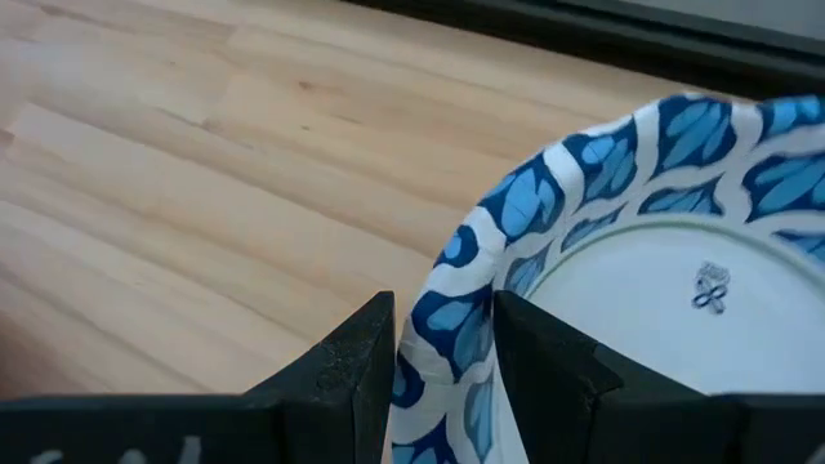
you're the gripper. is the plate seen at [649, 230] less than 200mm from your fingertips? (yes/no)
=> Yes.
